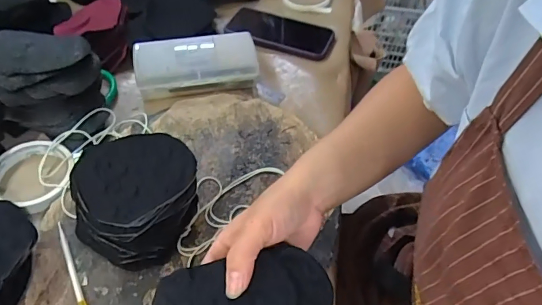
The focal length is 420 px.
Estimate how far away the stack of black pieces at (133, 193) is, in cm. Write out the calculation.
Edges: (135, 134), (135, 270)
Real size parallel to the image plane ~ 13.6 cm
Size in the image = 270 - 134 = 136 px
Depth = focal length * real size / size in the image = 420 * 13.6 / 136 = 42.0 cm
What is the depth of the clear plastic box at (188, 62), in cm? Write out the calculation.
Edges: (133, 72), (257, 56)
Real size parallel to the image plane ~ 17.2 cm
Size in the image = sqrt((257 - 133)**2 + (72 - 56)**2) = 125 px
Depth = focal length * real size / size in the image = 420 * 17.2 / 125 = 57.8 cm
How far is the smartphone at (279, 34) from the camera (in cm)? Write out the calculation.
Edges: (229, 21), (332, 48)
Real size parallel to the image plane ~ 16.9 cm
Size in the image = sqrt((332 - 229)**2 + (48 - 21)**2) = 106 px
Depth = focal length * real size / size in the image = 420 * 16.9 / 106 = 67.0 cm
